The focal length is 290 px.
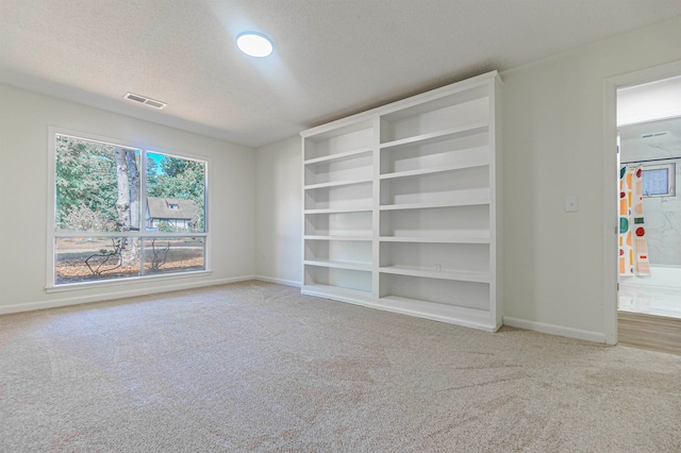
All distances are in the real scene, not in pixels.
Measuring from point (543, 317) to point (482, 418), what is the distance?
1679 millimetres

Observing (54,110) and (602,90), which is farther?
(54,110)

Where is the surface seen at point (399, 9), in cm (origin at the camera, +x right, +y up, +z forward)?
(41, 153, 207)

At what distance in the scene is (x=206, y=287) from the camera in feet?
15.4

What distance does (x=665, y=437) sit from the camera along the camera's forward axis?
130 cm

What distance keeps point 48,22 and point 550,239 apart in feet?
14.3

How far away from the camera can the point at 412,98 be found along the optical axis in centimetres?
321

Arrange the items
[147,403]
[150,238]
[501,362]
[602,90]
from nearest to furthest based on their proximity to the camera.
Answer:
[147,403] → [501,362] → [602,90] → [150,238]

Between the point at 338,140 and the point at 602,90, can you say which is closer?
the point at 602,90

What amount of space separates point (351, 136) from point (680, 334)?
3.95 meters

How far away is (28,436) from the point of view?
1294 millimetres

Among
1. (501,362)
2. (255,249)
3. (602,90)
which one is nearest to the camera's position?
(501,362)

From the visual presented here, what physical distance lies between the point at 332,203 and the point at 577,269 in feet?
9.66

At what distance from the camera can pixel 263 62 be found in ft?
8.92

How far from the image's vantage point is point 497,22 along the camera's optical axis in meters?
2.20

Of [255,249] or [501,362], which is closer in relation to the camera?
[501,362]

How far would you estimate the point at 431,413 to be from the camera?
4.81 ft

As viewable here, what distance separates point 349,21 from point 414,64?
32.7 inches

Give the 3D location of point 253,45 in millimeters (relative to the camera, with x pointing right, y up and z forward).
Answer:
(-713, 1491, 2424)

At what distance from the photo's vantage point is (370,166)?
3971 mm

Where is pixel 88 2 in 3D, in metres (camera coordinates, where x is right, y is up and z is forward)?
(-1.70, 1.51, 1.99)

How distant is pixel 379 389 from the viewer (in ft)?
5.52

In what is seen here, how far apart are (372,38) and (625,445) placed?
2.87 m
